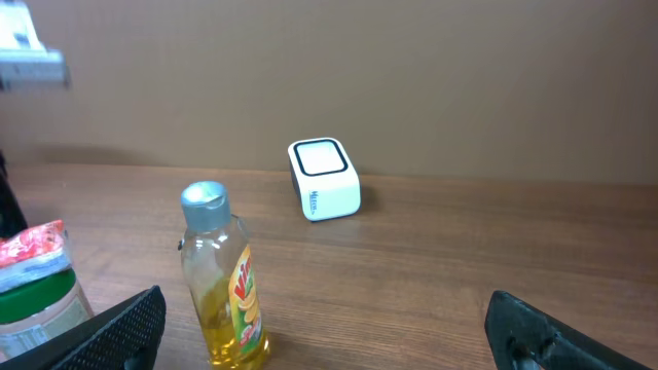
Should the gripper move down or up in the image to stay away from the jar?
Up
I'm trying to figure out which is farther from the gripper's fingertips, the bottle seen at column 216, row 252 or the white barcode scanner. Which is it?
The white barcode scanner
Horizontally in the image, is the jar on the left or the right of the white barcode scanner?
Left
